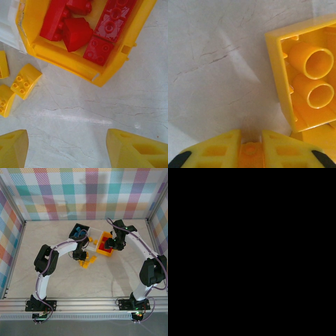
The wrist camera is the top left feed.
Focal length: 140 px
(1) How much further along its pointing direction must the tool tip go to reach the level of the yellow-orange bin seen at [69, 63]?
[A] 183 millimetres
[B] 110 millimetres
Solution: B
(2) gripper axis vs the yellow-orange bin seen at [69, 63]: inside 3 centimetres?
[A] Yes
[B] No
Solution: A
